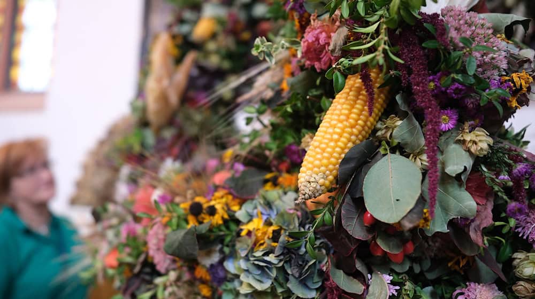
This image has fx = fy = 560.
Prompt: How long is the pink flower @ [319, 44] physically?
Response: Roughly 6.8 centimetres

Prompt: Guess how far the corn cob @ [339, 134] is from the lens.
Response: Roughly 63.7 centimetres

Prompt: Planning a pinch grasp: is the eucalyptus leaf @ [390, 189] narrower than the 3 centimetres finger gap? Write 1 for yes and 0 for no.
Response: 0

